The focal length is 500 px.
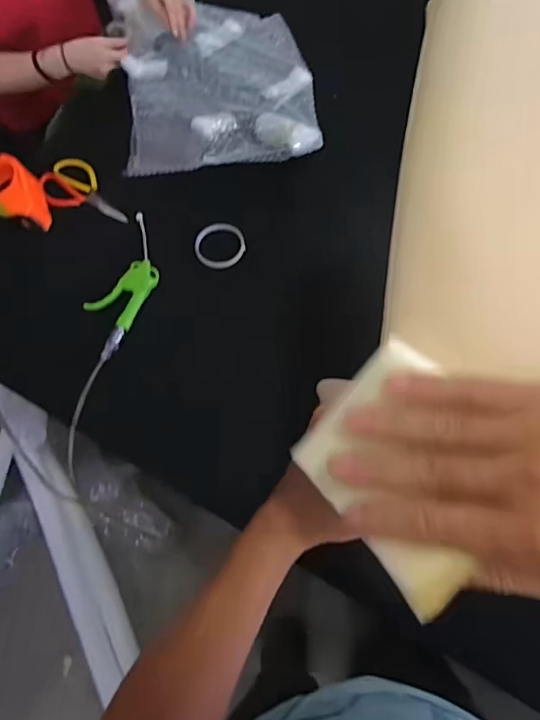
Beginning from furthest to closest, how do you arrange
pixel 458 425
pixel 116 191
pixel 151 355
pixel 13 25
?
pixel 13 25 > pixel 116 191 > pixel 151 355 > pixel 458 425

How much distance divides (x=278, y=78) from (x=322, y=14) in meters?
1.287

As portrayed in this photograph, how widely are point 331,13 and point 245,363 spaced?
1.795 metres

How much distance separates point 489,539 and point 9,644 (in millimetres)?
1418

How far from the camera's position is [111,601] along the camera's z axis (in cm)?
129.8

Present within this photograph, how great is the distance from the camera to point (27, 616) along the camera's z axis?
1295 mm

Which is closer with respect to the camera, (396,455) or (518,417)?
(518,417)

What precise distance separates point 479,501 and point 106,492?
1.203 m

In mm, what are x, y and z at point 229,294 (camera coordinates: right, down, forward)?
(-67, -118, 853)

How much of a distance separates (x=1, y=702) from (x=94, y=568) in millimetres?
382

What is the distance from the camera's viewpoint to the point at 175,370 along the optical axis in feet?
2.662

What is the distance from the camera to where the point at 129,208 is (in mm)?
880

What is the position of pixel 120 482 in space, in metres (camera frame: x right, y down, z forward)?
(-0.374, 0.300, 1.315)

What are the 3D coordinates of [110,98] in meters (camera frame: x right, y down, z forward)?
(-0.353, -0.588, 1.074)

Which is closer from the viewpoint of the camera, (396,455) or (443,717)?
(396,455)

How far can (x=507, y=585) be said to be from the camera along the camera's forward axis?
0.231 m

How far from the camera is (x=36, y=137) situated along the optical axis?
3.878 ft

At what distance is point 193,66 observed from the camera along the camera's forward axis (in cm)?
95.6

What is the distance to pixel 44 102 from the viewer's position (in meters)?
1.142

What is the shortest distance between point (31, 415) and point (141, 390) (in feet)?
1.495

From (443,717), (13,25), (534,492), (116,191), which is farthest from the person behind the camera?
(13,25)

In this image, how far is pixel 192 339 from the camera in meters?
0.830
